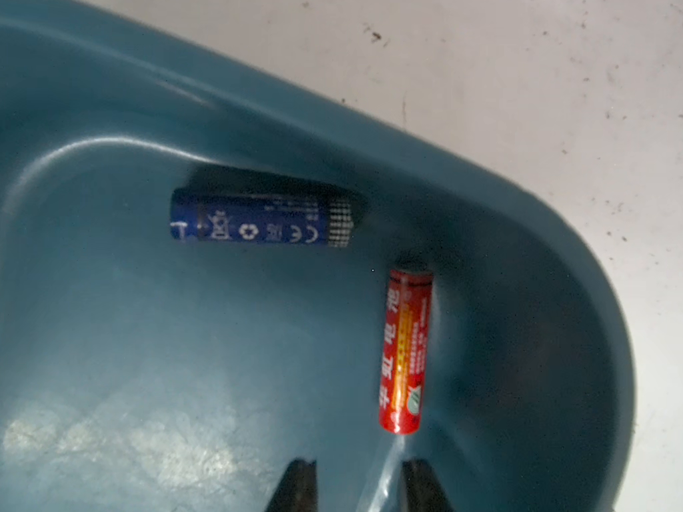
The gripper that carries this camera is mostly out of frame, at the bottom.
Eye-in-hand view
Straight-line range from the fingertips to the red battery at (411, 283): 5.7 cm.
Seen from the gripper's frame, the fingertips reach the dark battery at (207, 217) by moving 3.9 cm to the left, 3.7 cm up and 4.5 cm forward.
